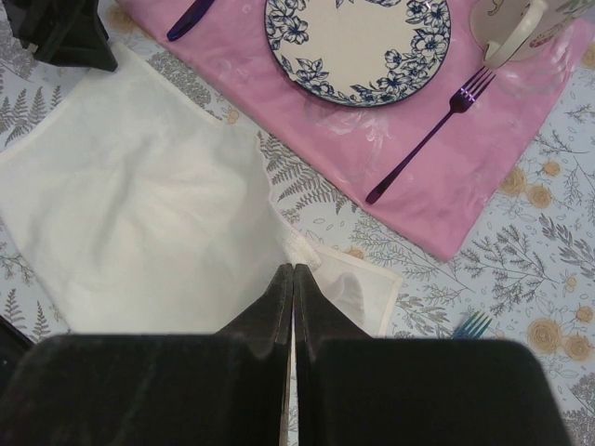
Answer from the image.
Tell me the distance from the viewpoint to pixel 307,200.
A. 1199 millimetres B. 411 millimetres C. 241 millimetres D. 702 millimetres
B
Would you say pixel 472,43 sits under 830 millimetres away from the camera?
A. Yes B. No
A
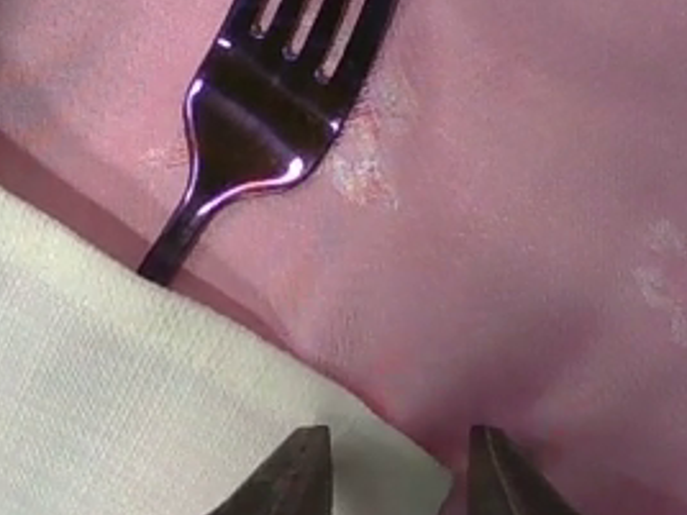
Tell me the distance from the viewpoint to pixel 534,114.
A. 234 millimetres B. 79 millimetres C. 136 millimetres D. 405 millimetres
C
Would you say pixel 252,32 sits under 90 millimetres away from the camera?
A. No B. Yes
A
